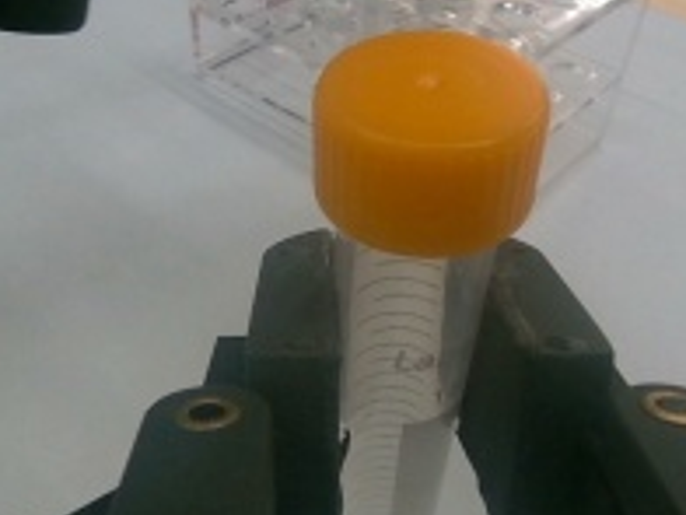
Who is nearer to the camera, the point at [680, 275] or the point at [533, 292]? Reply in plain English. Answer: In the comparison between the point at [680, 275] and the point at [533, 292], the closer to the camera is the point at [533, 292].
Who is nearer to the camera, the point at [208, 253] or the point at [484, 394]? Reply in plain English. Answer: In the comparison between the point at [208, 253] and the point at [484, 394], the closer to the camera is the point at [484, 394].
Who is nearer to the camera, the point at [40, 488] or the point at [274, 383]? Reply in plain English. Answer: In the comparison between the point at [40, 488] and the point at [274, 383], the closer to the camera is the point at [274, 383].
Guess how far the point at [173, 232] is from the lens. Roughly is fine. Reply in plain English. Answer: The estimated depth of the point at [173, 232] from the camera is 26 centimeters.
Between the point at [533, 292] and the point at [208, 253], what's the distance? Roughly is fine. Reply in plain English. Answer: The point at [208, 253] lies at a distance from the point at [533, 292] of about 18 centimeters.
